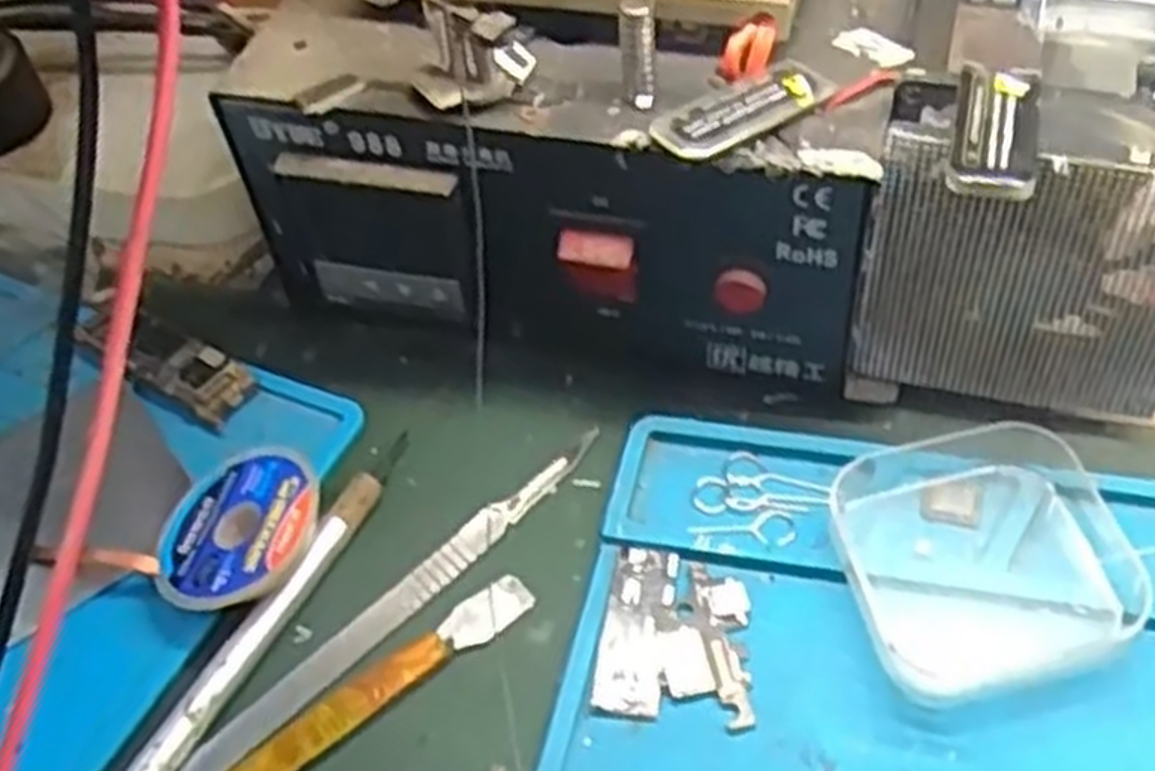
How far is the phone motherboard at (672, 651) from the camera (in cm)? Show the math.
Endpoints: (648, 548), (648, 720)
True span ≈ 4.1 cm
Apparent span = 720 - 548 = 172 px
Focal length ≈ 1190 px
Distance = focal length · true span / apparent span = 1190 · 4.1 / 172 = 28.4 cm
